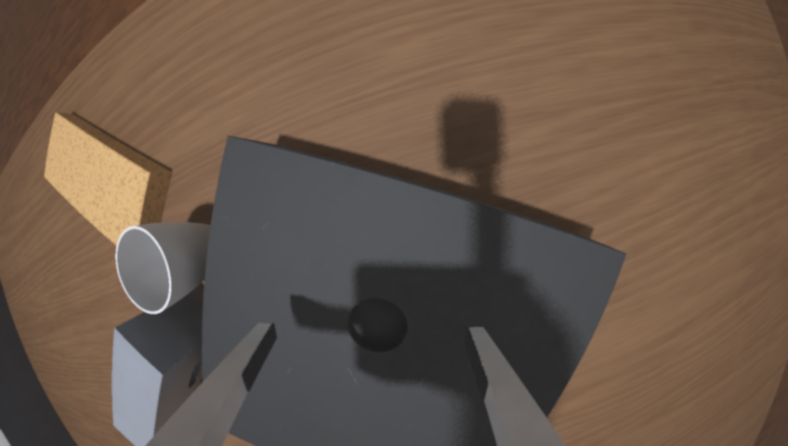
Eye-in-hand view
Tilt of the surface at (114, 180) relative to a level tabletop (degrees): 0 degrees
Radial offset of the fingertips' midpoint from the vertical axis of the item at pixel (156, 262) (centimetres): 13.3 cm
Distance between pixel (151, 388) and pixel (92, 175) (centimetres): 18.8 cm
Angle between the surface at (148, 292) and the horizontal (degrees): 86 degrees
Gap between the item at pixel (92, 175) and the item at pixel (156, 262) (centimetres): 3.5 cm
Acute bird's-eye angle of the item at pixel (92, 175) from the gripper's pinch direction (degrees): 24 degrees
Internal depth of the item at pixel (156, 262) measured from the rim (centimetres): 7.0 cm
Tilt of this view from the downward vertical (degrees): 9 degrees
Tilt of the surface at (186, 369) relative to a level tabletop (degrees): 90 degrees
